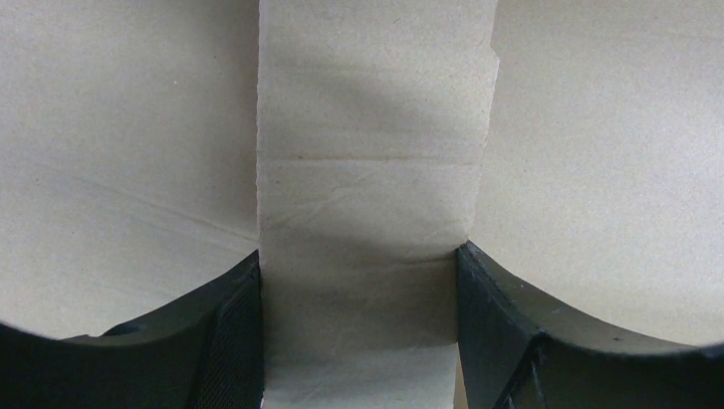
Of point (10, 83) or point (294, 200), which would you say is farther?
point (10, 83)

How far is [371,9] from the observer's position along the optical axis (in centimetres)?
10.5

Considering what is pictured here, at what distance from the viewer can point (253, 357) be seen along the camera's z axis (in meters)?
0.11

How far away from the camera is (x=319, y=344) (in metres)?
0.12

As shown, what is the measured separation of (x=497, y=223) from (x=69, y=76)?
0.568ft

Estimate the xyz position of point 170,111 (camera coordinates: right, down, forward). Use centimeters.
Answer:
(-7.1, -3.4, 15.8)

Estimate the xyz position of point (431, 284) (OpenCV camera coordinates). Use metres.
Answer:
(0.021, 0.023, 0.127)

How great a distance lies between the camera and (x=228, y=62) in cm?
15.5

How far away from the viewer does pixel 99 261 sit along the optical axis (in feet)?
0.57

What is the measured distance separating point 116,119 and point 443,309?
134mm

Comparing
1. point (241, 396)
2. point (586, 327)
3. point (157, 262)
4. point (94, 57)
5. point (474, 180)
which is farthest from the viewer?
point (157, 262)

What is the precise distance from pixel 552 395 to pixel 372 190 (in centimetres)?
6.8

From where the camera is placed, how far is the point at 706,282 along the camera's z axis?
19.6cm

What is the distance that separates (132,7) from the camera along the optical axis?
0.483 ft

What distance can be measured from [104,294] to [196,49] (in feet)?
0.35

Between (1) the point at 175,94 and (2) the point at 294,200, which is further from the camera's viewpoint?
(1) the point at 175,94

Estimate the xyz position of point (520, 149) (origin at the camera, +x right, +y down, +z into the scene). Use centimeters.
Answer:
(6.4, -2.2, 17.3)

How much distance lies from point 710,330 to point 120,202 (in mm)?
271

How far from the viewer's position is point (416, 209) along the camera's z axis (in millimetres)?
121

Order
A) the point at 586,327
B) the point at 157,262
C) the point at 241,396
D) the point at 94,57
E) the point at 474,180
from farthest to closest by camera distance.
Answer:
the point at 157,262, the point at 94,57, the point at 474,180, the point at 241,396, the point at 586,327

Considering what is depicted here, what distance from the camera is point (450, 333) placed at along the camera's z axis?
132 mm

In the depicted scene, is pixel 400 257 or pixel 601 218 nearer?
pixel 400 257

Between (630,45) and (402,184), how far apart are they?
11.9 cm
